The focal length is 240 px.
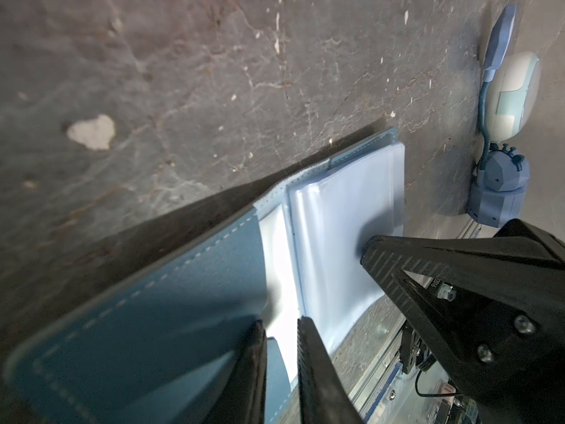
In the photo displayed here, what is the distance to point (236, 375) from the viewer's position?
0.234ft

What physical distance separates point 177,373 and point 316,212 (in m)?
0.068

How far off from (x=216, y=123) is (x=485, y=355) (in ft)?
0.475

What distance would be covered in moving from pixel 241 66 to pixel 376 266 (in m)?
0.105

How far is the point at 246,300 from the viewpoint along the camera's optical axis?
0.085 metres

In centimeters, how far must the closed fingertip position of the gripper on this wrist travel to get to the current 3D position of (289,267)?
2.6

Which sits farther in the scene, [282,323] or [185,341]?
[282,323]

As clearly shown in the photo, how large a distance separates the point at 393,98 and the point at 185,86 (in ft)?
0.400

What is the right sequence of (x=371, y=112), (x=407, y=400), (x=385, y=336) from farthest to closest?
(x=407, y=400) > (x=385, y=336) > (x=371, y=112)

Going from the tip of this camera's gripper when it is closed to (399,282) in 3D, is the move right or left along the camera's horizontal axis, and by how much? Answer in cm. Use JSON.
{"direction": "right", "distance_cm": 6.0}

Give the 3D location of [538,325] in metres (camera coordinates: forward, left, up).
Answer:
(0.095, -0.100, -0.041)

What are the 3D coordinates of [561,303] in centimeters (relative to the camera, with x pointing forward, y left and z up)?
(8.8, -10.2, -3.1)

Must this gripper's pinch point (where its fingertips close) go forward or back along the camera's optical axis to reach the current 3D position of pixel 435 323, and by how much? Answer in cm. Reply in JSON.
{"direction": "forward", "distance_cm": 2.3}

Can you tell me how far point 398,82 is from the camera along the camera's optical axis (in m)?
0.136

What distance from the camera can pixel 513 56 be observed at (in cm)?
26.6

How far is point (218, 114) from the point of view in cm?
6.8

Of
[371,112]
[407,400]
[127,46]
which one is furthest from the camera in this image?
[407,400]

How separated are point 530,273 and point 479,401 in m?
0.062

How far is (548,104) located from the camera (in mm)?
397

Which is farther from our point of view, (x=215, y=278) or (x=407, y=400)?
(x=407, y=400)

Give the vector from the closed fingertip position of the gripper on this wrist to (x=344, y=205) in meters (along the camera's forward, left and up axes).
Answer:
(0.014, -0.029, 0.049)

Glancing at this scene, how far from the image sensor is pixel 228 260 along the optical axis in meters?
0.074

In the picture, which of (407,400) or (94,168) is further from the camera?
(407,400)

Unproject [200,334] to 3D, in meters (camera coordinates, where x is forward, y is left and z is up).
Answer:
(0.074, 0.025, -0.034)

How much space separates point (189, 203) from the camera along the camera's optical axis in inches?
2.71

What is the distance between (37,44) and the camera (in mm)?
42

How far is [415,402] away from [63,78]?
52.7cm
